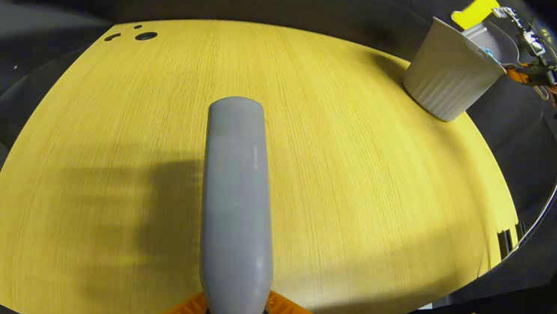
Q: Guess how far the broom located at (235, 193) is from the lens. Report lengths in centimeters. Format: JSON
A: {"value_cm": 11.0}
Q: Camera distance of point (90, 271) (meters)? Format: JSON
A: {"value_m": 0.153}
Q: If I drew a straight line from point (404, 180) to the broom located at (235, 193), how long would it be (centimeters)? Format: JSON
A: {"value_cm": 30.8}
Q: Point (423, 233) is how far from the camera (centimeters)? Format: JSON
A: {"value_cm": 28.0}
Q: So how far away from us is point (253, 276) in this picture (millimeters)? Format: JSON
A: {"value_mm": 92}
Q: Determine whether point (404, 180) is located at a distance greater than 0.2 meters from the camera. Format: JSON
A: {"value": true}
